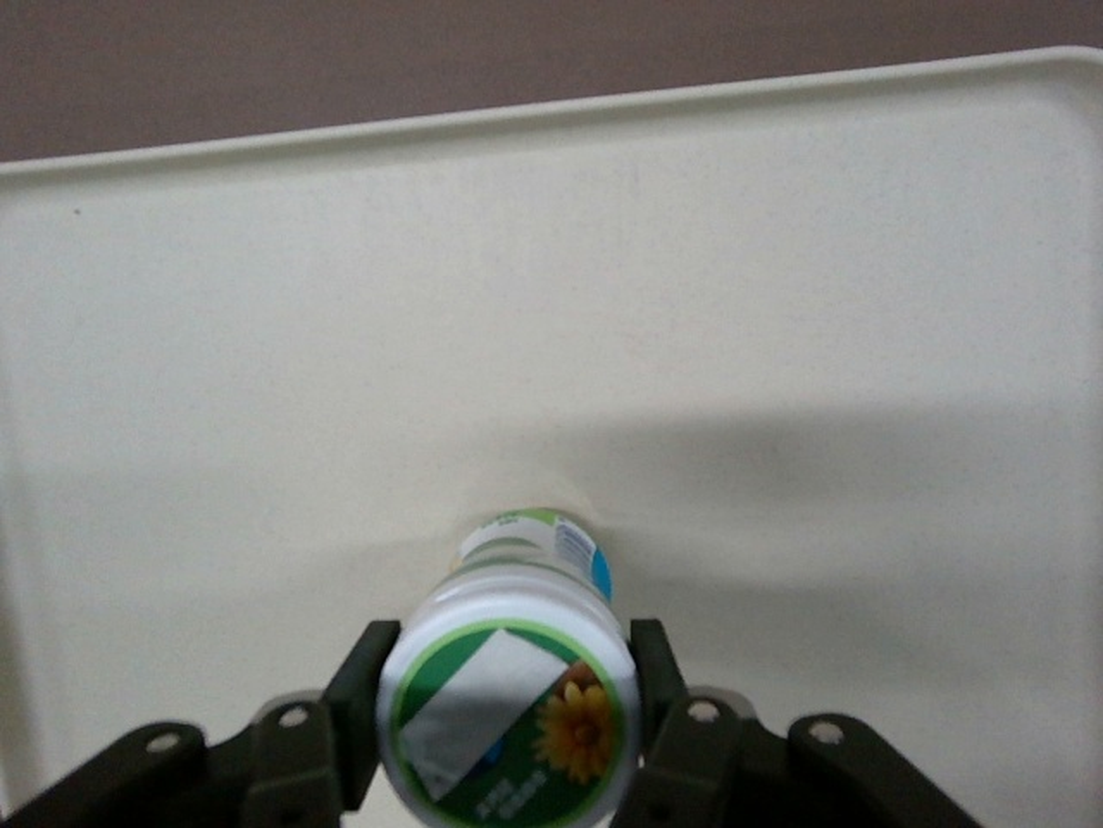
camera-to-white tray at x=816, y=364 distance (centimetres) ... 21.0
